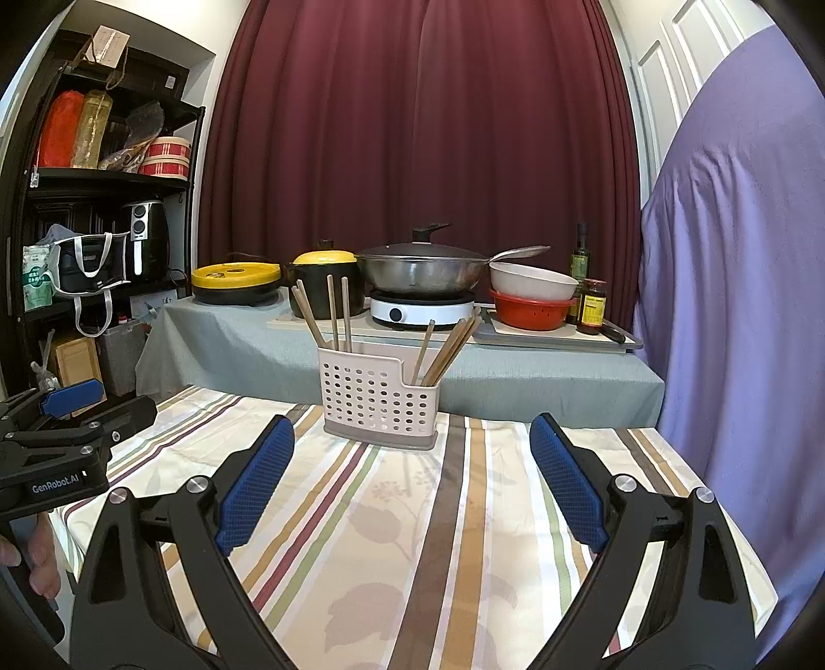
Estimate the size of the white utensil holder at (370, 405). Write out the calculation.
True size: about 16.1 cm
Edges: (375, 444), (379, 343)
Apparent size = sqrt((379 - 375)^2 + (444 - 343)^2) = 101 px
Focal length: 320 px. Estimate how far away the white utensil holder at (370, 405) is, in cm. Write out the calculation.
Depth = focal length * true size / apparent size = 320 * 16.1 / 101 = 51.0 cm
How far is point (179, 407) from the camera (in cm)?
51.1
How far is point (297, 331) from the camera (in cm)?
72.6
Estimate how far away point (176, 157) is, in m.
0.828
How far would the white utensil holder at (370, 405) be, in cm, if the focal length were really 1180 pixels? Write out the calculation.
Depth = focal length * true size / apparent size = 1180 * 16.1 / 101 = 188.1 cm
